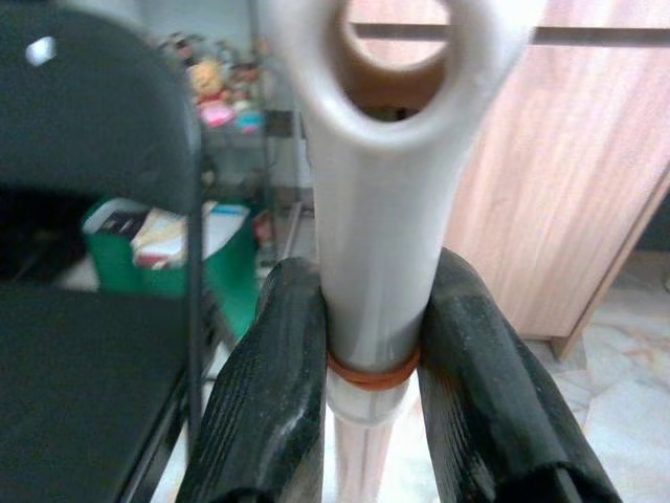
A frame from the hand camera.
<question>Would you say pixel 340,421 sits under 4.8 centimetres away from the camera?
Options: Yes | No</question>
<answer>No</answer>
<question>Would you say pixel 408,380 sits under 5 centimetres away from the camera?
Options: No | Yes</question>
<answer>No</answer>
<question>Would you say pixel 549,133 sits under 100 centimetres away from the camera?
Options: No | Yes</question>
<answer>Yes</answer>
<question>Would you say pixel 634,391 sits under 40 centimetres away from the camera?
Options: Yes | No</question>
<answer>No</answer>
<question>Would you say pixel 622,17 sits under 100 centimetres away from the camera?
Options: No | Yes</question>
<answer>Yes</answer>
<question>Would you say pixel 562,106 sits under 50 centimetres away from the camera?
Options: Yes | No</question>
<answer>No</answer>
